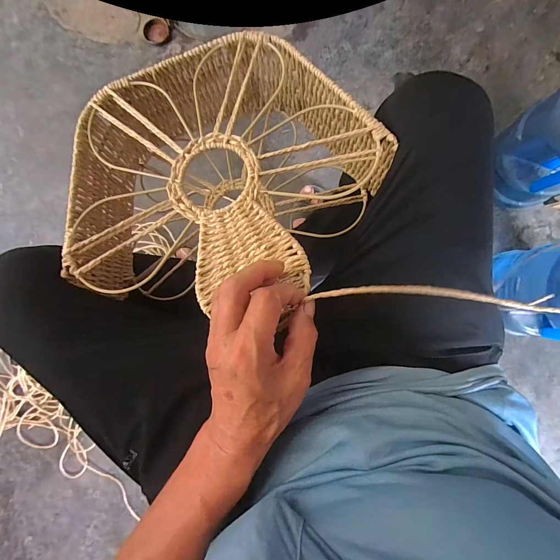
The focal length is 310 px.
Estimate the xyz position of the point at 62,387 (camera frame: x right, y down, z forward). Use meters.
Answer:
(-0.233, 0.115, 0.330)

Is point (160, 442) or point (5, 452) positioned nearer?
point (160, 442)

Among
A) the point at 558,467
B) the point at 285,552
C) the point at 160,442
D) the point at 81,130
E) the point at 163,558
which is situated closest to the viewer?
the point at 285,552

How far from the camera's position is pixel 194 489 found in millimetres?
251

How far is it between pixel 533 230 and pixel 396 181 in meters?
0.671

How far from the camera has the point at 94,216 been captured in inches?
15.00

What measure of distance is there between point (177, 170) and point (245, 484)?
1.034ft

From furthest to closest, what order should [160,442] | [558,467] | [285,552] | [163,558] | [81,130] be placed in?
1. [558,467]
2. [81,130]
3. [160,442]
4. [163,558]
5. [285,552]

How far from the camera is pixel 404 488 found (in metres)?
0.222

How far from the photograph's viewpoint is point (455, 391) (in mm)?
317

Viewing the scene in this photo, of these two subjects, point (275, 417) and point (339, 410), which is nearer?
point (275, 417)

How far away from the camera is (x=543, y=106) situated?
0.560m

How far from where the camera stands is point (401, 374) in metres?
0.338

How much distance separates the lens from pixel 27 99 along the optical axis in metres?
0.791

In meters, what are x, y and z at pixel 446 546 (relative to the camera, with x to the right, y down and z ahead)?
(0.101, 0.162, 0.187)

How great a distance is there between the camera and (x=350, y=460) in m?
0.250

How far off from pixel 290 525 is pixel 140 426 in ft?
0.617

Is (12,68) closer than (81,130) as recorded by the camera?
No

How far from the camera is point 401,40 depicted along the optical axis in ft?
2.532

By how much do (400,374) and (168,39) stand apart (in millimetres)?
949

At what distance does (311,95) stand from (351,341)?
306mm

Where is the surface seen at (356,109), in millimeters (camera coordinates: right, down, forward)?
(82, -182, 328)

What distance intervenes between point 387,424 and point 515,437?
146 mm
